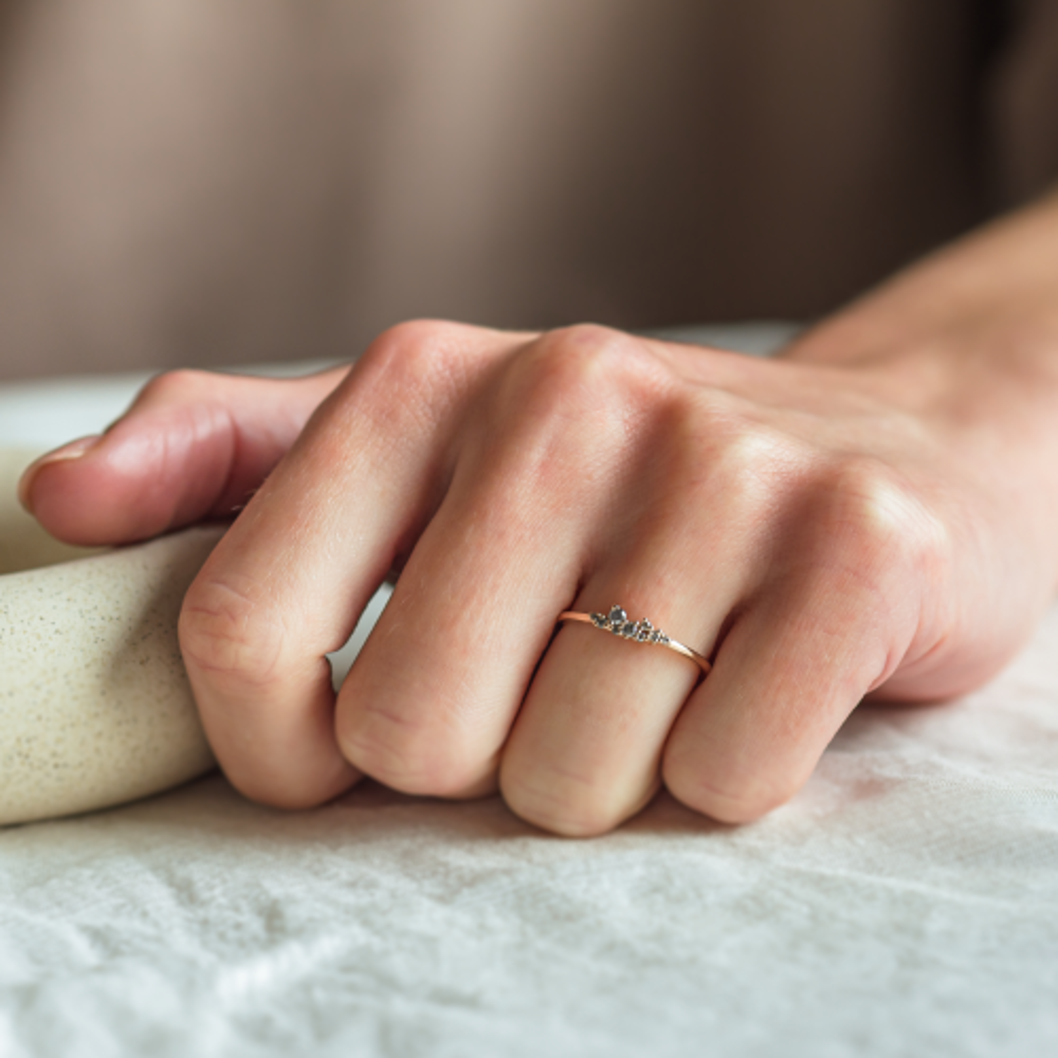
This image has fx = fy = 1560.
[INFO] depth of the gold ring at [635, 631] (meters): 0.177
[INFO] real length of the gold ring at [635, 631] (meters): 0.018
